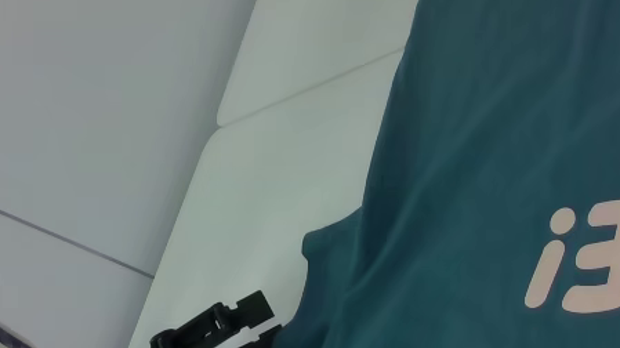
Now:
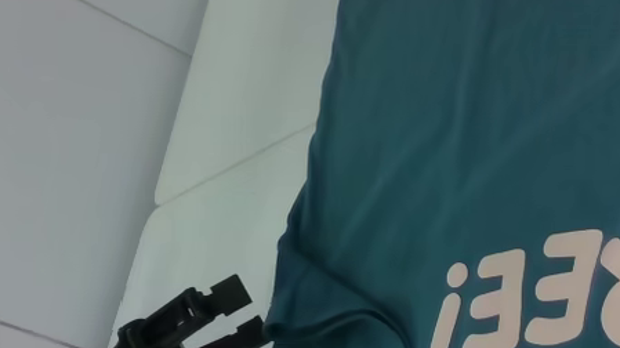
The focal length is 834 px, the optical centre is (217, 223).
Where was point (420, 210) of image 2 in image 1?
[522, 149]
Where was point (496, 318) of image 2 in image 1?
[606, 270]
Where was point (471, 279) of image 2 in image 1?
[579, 226]
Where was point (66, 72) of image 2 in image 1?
out of view
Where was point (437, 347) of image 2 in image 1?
[533, 296]
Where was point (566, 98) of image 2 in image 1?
out of view
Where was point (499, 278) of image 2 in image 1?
[612, 227]
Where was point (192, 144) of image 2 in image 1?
[261, 65]
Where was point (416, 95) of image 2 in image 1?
[525, 24]
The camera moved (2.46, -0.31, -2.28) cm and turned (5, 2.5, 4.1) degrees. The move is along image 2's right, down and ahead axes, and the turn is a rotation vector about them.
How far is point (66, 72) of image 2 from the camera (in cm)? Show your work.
In image 1: out of view, so can't triangulate
Depth ≈ 92.1 cm
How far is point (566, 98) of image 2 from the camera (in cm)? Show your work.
In image 1: out of view, so can't triangulate
Depth ≈ 40.9 cm
